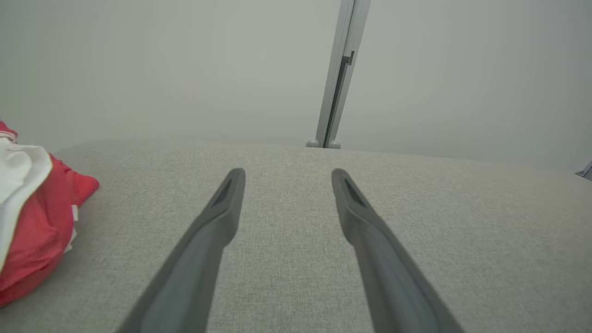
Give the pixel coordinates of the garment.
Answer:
[32, 240]

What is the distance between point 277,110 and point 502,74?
64.3 cm

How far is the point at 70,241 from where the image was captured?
182mm

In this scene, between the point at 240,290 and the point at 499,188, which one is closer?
the point at 240,290

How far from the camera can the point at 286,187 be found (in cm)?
29.8

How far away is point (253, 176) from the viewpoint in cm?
31.4

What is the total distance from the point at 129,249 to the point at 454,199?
1.270 ft

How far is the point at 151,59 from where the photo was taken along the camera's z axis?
0.567 meters

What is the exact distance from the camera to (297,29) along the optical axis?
1.794 ft

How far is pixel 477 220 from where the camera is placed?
276 mm

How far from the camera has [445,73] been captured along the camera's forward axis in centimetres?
61.3

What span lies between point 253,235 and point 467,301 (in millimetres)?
201

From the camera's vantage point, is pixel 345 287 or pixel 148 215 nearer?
pixel 345 287

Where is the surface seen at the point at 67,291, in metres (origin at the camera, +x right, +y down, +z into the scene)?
(-0.179, 0.103, 0.167)

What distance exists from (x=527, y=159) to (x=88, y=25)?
1.373 metres

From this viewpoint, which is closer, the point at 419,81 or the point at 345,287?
the point at 345,287

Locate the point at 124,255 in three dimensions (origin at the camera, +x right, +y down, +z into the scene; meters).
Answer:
(-0.153, 0.086, 0.198)

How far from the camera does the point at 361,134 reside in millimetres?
713
